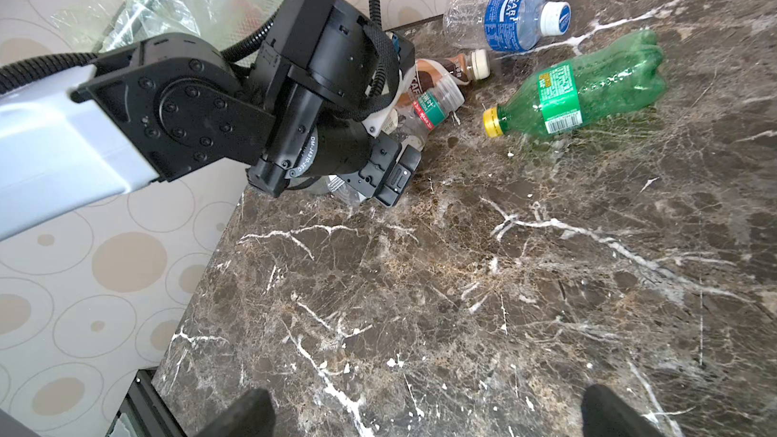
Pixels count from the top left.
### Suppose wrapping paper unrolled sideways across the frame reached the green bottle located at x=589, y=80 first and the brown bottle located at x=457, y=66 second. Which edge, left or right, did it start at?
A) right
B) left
A) right

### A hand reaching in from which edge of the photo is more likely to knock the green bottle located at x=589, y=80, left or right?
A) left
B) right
B) right

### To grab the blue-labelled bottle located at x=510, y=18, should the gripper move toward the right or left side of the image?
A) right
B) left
A) right

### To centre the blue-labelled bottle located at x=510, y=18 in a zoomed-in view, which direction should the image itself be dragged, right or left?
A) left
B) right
A) left

